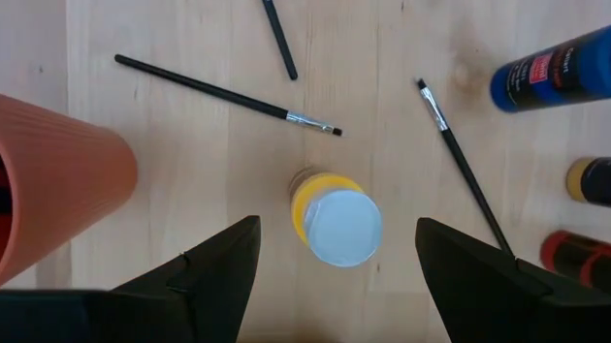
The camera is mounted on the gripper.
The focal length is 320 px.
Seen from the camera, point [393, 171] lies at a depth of 20.8 cm.
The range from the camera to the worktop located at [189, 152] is 19.5 cm.
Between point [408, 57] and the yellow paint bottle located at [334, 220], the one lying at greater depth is point [408, 57].
